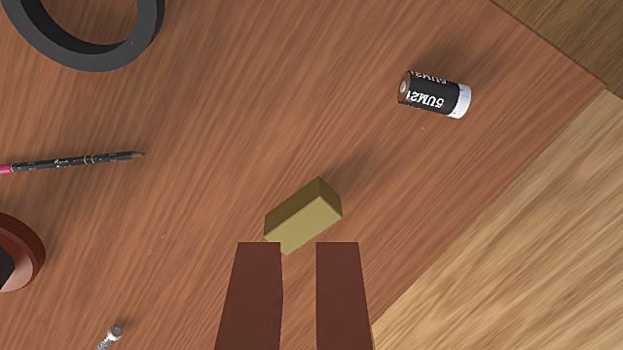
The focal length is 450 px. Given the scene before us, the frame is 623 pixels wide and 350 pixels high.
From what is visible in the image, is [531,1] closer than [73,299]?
No

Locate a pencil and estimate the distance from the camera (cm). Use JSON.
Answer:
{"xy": [69, 161], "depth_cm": 38.0}

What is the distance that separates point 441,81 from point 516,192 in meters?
0.655

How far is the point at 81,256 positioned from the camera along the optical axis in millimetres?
446

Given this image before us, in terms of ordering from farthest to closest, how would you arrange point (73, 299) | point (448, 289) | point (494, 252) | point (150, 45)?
1. point (448, 289)
2. point (494, 252)
3. point (73, 299)
4. point (150, 45)

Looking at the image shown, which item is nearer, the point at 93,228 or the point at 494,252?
the point at 93,228

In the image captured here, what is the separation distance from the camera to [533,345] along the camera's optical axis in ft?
2.382

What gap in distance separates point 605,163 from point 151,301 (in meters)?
0.735

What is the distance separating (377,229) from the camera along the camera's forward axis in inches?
17.35

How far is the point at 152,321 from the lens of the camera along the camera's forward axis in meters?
0.501

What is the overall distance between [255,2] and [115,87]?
13.1 cm

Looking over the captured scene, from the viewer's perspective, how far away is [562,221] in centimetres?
78.2

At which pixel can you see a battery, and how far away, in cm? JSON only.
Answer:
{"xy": [433, 94], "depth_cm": 33.9}

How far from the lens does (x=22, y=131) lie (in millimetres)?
372

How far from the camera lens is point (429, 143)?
0.391 m

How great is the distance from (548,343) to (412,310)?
36.3 cm

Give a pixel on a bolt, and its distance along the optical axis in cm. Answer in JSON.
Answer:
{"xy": [110, 336], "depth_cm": 49.0}

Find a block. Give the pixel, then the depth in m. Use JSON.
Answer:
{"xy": [303, 216], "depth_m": 0.386}

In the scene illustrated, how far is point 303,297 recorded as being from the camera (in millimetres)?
488

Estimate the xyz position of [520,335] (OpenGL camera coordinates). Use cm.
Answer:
(35.1, -27.1, -75.6)

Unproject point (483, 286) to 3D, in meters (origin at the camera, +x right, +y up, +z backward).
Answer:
(0.335, -0.217, -0.877)
